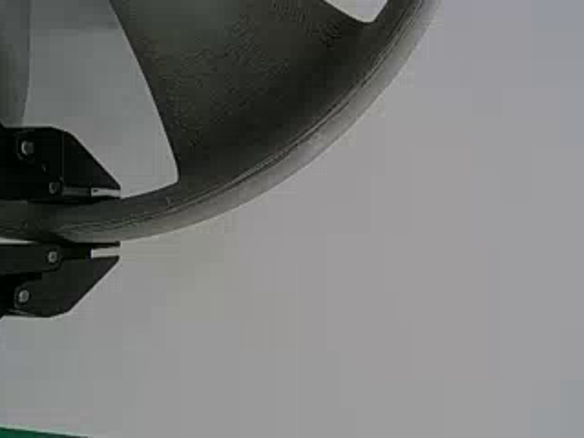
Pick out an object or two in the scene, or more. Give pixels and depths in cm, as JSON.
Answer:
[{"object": "wheel", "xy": [243, 119], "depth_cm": 14.9}]

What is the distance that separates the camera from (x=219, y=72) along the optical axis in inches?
5.83

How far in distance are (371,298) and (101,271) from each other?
0.174 meters

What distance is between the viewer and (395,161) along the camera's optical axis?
10.10 inches

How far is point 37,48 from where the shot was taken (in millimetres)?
233

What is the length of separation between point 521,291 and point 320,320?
0.452 ft

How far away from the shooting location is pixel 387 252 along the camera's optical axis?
26.0cm

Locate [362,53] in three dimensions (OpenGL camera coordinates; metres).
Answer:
(0.023, 0.056, -0.133)

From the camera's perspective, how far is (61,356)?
0.811ft

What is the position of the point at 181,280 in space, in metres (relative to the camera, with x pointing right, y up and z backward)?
(-0.071, -0.039, -0.250)

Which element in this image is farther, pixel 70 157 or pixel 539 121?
pixel 539 121

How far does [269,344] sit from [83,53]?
21.7 cm

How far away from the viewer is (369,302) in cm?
26.2

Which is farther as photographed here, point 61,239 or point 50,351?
point 50,351

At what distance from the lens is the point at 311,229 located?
255 mm

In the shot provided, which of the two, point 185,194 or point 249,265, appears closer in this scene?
point 185,194

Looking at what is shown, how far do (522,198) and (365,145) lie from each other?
11.1 cm

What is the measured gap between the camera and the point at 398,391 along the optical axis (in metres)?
0.268
